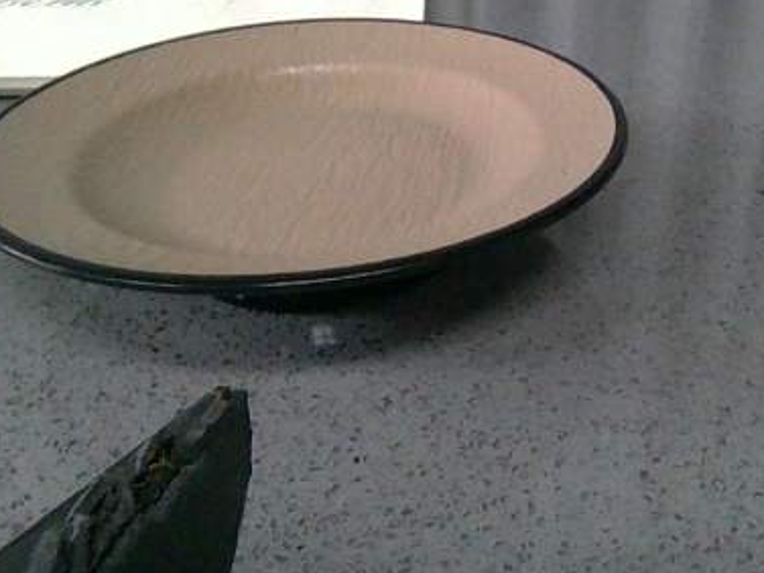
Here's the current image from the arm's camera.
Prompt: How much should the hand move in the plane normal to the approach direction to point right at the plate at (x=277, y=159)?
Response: left 3.8 in and down 2.6 in

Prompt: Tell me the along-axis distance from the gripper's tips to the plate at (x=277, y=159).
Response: approx. 8.5 in

